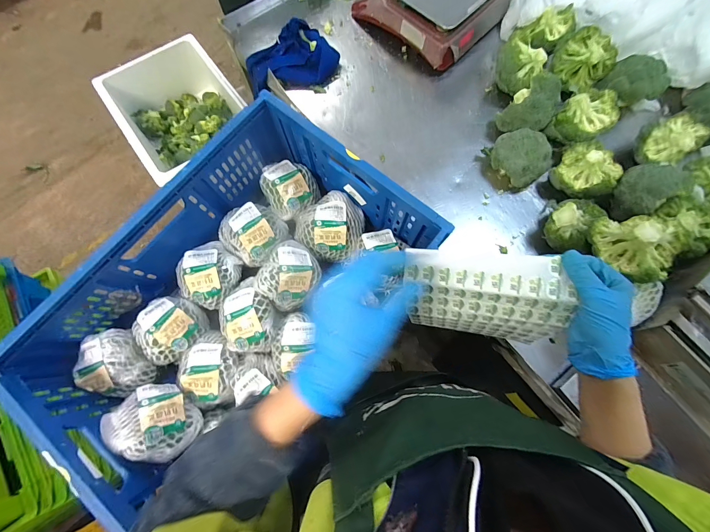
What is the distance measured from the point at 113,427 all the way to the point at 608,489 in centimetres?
59.6

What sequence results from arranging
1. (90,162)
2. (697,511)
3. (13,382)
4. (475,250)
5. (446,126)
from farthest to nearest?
(90,162), (446,126), (475,250), (13,382), (697,511)

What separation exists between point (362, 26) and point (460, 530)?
1.104m

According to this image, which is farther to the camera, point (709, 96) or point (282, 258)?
point (709, 96)

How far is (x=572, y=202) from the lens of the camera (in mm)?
625

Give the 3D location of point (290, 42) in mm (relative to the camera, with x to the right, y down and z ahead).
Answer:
(-170, -586, 803)

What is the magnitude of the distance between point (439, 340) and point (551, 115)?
3.094ft

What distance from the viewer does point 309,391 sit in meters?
0.267

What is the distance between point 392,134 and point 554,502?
2.471 feet

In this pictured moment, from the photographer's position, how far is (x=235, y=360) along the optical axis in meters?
0.551

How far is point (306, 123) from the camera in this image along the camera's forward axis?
0.516 metres

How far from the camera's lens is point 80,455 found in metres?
0.420

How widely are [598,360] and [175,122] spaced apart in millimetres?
1664

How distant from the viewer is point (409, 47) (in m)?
0.845

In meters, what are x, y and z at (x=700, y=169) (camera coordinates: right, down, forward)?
(0.766, -0.214, 0.681)

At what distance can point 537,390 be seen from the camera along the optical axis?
63.5 centimetres

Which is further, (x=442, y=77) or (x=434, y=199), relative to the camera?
(x=442, y=77)

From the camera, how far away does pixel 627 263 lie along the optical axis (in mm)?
551

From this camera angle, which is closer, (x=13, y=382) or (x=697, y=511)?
(x=697, y=511)

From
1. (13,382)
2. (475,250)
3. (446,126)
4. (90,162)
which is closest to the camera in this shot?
(13,382)

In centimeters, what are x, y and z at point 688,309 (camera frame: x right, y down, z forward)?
(57.5, 7.5, 53.0)

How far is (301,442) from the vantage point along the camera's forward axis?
30.6 centimetres

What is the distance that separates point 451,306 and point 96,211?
205.8 centimetres
